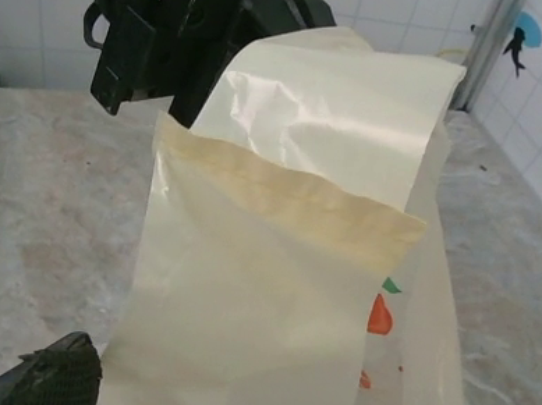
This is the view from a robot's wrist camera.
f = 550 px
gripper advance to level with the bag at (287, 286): 1.5 centimeters
